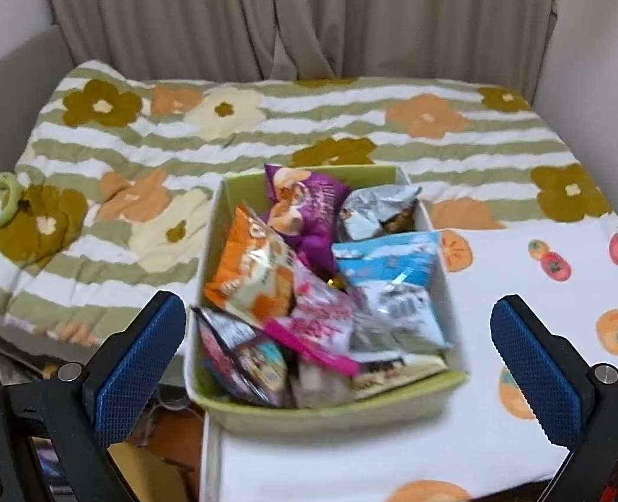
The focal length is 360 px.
I need to know if the spot at (272, 445) is closer than 90 cm to the camera. Yes
Who's closer to the camera, the spot at (588, 335) or the spot at (89, 312)? The spot at (588, 335) and the spot at (89, 312) differ in depth, and the closer of them is the spot at (588, 335).
How far does the spot at (407, 308) lie from the point of view of this shot? The estimated depth of the spot at (407, 308) from the camera is 34.4 cm.
Okay, how far behind the spot at (52, 315) does the spot at (437, 35) sit? From the viewpoint, the spot at (437, 35) is farther than the spot at (52, 315) by approximately 55.5 cm.
Please report the distance between the lens and the spot at (454, 103). The spot at (454, 103) sits 124.1 cm from the camera.
